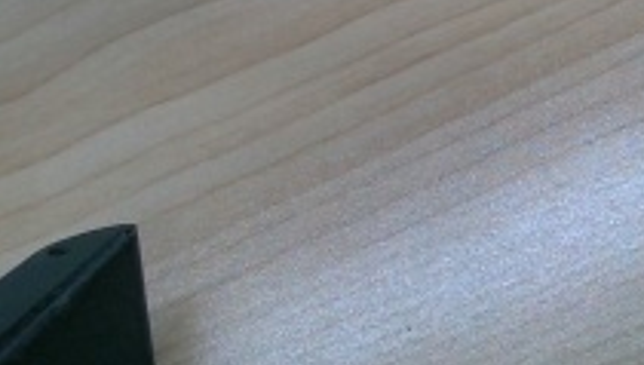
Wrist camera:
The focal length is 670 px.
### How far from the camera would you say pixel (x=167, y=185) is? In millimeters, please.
About 118 millimeters

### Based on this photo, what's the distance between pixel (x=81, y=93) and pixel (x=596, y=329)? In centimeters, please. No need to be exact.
About 10 centimeters

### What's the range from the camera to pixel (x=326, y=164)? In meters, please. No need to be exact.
About 0.12 meters

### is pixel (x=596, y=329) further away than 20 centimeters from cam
No

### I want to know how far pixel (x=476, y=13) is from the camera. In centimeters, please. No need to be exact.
About 13 centimeters

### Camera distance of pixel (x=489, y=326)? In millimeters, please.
About 100 millimeters

